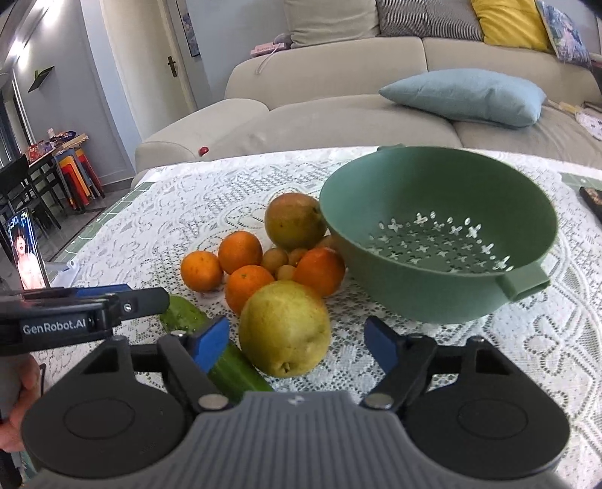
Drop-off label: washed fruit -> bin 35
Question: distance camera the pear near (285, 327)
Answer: 6.5 inches.

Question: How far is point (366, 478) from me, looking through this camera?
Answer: 1.3 inches.

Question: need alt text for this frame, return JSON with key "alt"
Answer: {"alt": "Robot gripper facing fruit and a green colander on a lace-covered table in a living room"}

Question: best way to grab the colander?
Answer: Pinch it by the rim or the side handle and lift slowly so it stays level.

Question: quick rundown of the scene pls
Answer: A table with a white lace cloth holds a pile of fruit, a long green vegetable and a green colander. Behind it is a beige sofa with several cushions, and a black gripper with blue tips is in the foreground. A hand and a phone are partly visible on the left.

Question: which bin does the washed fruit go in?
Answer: Bin 35

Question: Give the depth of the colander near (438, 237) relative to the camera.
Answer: 10.8 inches.

